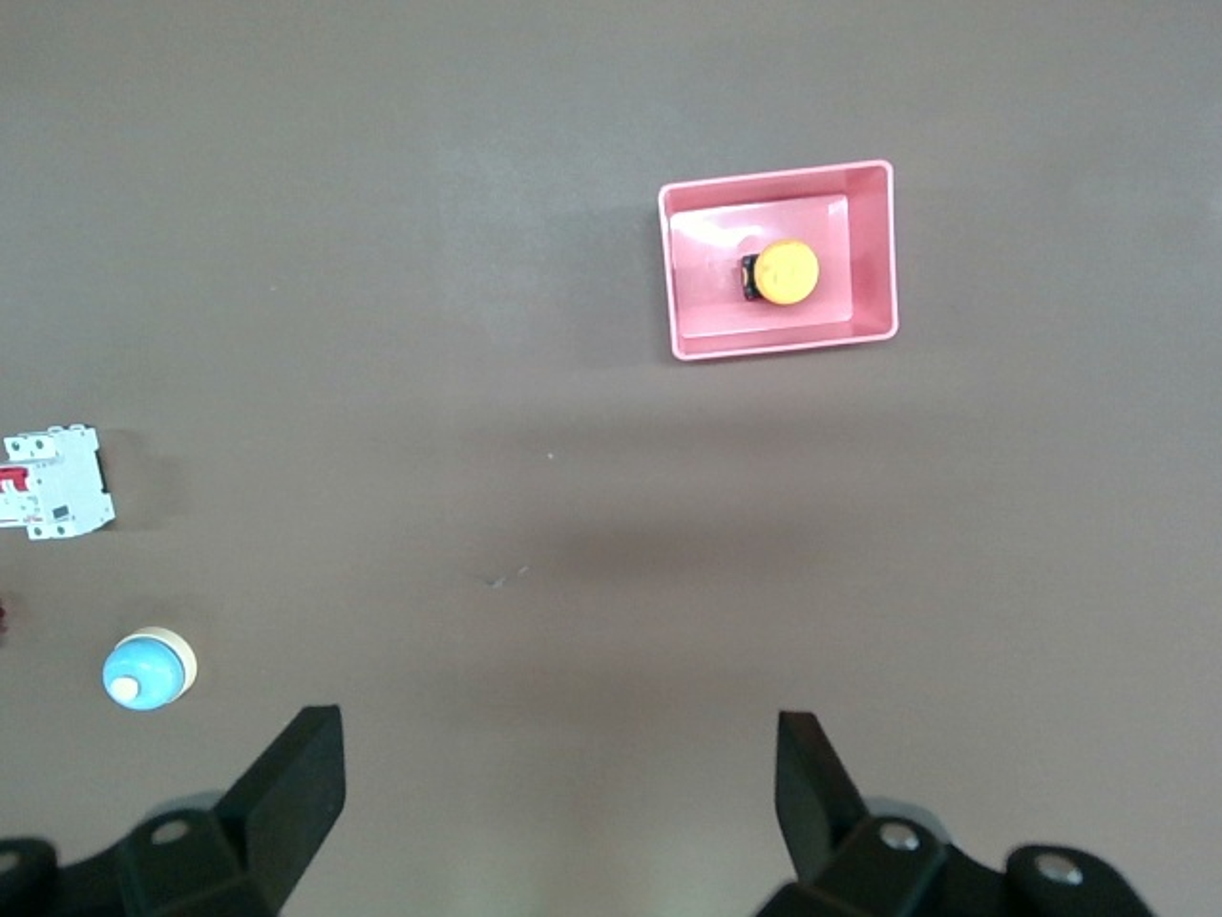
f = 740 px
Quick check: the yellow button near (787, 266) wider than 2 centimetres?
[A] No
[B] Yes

B

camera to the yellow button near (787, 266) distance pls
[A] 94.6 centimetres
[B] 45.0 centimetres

B

